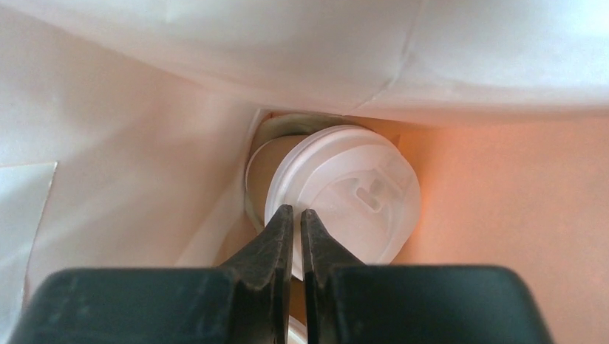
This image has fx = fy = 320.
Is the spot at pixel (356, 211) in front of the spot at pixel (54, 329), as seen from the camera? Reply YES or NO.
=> NO.
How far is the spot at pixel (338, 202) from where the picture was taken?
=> Approx. 6 inches.
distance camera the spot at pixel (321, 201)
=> Approx. 6 inches.
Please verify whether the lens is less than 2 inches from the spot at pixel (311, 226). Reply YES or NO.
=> NO.
